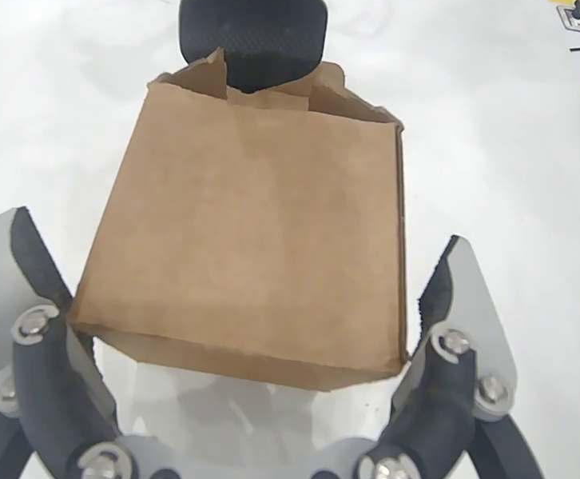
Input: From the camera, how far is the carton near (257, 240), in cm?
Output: 10.1 centimetres.
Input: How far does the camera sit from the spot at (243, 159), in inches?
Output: 4.4 inches.
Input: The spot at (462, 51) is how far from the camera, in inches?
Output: 10.8 inches.
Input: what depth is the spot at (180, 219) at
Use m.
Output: 0.101 metres.
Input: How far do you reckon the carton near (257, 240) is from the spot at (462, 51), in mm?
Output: 255 millimetres.
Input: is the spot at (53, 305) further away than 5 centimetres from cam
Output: Yep.
